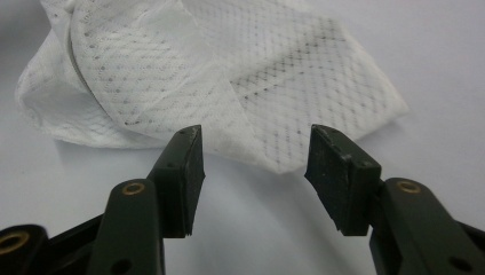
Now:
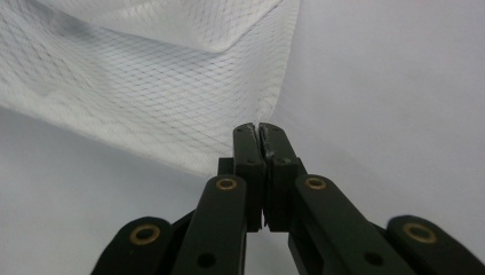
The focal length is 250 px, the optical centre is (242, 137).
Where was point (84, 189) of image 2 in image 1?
hidden
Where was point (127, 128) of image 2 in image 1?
hidden
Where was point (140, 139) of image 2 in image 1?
hidden
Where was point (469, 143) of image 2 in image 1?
out of view
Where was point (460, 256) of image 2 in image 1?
on the gripper
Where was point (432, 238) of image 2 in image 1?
on the gripper
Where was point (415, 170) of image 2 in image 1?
out of view
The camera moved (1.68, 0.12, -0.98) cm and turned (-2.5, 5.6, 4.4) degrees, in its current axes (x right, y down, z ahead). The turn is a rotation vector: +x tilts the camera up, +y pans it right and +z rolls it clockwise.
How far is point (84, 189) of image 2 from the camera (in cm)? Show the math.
Same point in image 1: hidden, so can't triangulate
Depth ≈ 14.8 cm
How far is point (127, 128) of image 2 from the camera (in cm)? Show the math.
Same point in image 1: hidden, so can't triangulate
Depth ≈ 14.4 cm
